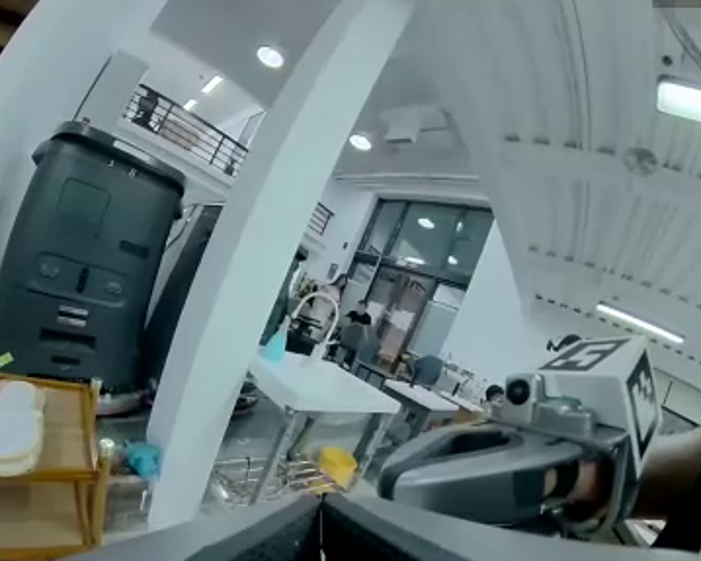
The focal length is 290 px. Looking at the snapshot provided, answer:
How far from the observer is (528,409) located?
16.5 centimetres

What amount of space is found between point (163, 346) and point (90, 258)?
1.791ft

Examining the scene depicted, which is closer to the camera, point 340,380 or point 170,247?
point 340,380

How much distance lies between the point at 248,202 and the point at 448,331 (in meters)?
5.63

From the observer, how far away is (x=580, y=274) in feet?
11.69

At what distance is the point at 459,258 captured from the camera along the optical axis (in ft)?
21.15

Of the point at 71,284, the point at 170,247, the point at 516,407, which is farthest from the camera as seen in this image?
the point at 170,247

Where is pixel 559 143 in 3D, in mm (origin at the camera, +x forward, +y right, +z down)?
(2013, 1561, -1102)

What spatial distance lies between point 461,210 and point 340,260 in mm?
3073

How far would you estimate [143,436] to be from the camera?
2.976 ft

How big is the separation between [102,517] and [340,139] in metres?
1.27

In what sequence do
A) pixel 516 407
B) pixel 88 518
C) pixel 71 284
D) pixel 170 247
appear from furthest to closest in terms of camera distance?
pixel 170 247 → pixel 71 284 → pixel 88 518 → pixel 516 407

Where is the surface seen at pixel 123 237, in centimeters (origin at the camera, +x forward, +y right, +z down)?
(89.4, -78.6, -19.3)

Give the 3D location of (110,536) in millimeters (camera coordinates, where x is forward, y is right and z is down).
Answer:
(549, -816, 814)

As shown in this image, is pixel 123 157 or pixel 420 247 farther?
pixel 420 247

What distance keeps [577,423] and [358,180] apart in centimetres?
764.0

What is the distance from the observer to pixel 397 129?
568.4cm

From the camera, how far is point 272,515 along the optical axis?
2.75 inches

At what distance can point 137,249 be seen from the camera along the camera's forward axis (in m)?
0.94

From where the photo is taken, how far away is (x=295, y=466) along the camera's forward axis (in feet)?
4.17

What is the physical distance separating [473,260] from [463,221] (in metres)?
1.02

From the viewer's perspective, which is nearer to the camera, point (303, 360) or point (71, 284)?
point (71, 284)

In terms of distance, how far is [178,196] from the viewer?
107.2 centimetres
